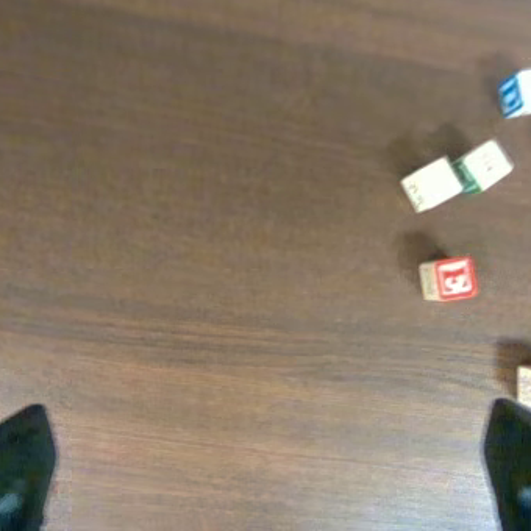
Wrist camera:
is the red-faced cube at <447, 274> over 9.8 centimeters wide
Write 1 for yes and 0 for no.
0

